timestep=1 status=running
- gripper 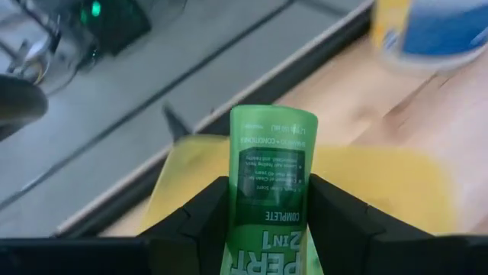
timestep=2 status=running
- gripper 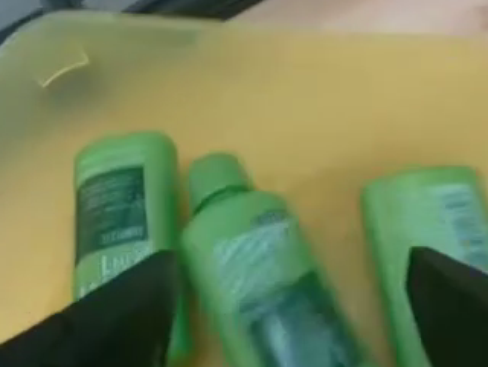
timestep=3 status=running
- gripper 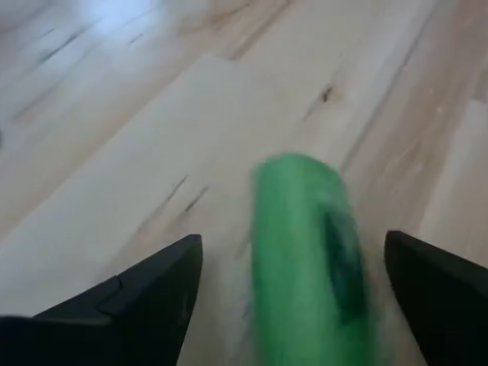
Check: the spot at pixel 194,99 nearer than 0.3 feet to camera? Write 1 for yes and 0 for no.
0
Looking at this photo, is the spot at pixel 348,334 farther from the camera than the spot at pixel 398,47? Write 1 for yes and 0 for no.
0
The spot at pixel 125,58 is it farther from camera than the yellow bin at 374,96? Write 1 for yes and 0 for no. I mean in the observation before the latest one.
1
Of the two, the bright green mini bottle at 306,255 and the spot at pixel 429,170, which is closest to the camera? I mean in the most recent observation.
I'd say the bright green mini bottle at 306,255.
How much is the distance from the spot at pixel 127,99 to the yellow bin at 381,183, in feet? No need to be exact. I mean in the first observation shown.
Best guess: 7 feet.
